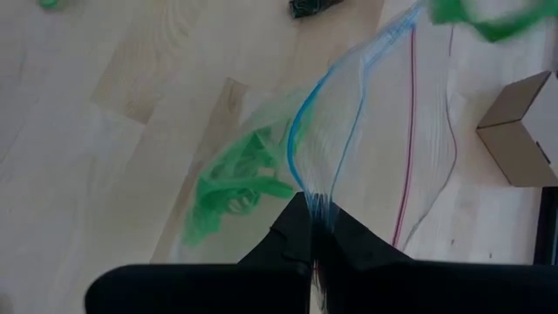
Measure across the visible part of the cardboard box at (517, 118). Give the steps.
Physical span: about 13.9 cm
Edges: (517, 82), (517, 186)
Apparent span = 186 - 82 = 104 px
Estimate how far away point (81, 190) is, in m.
0.201
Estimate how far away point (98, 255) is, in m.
0.201
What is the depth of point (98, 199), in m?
0.205
